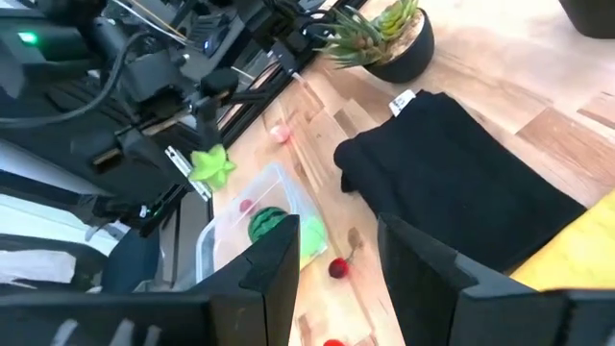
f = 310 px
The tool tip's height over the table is 21 centimetres.
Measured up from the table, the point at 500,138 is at 0 centimetres.
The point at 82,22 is 32 centimetres above the table.
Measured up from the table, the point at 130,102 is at 26 centimetres.
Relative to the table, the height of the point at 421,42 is 4 centimetres.
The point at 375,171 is 2 centimetres above the table.
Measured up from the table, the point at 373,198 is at 2 centimetres.
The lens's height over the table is 29 centimetres.
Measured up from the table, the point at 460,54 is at 0 centimetres.
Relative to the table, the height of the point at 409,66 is 3 centimetres.
